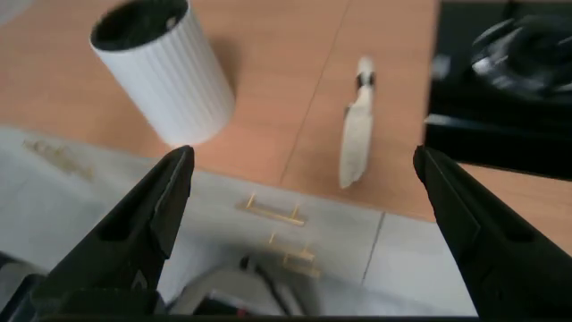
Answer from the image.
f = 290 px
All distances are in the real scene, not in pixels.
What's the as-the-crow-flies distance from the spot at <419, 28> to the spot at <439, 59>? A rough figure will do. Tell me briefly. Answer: Roughly 9 centimetres.
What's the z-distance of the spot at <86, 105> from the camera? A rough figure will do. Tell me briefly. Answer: The camera is 63 centimetres from the spot at <86, 105>.
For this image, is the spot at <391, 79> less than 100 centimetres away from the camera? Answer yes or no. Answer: Yes
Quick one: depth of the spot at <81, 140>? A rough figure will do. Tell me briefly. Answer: About 58 centimetres from the camera.
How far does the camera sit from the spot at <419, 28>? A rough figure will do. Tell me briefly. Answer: It's roughly 56 centimetres from the lens.
